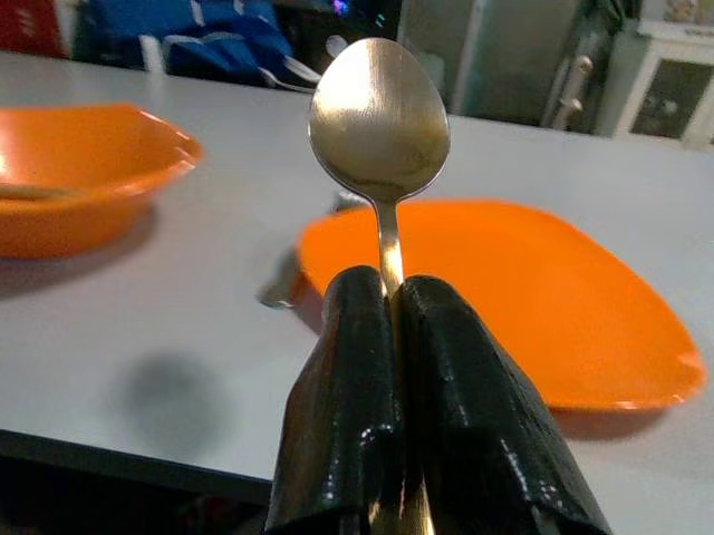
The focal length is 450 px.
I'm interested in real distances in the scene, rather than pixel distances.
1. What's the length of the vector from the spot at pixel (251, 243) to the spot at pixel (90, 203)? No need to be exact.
Estimated: 10 centimeters.
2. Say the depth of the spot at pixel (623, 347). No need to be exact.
It's roughly 23 centimeters from the lens.
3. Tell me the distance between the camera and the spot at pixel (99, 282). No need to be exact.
About 25 centimeters from the camera.
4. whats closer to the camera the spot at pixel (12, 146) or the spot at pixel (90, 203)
The spot at pixel (90, 203) is the nearer one.
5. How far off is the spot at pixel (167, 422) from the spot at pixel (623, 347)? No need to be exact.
approx 22 centimeters
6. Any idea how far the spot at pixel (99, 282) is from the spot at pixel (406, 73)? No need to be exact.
The distance is about 21 centimeters.
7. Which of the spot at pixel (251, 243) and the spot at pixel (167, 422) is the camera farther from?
That's the spot at pixel (251, 243).
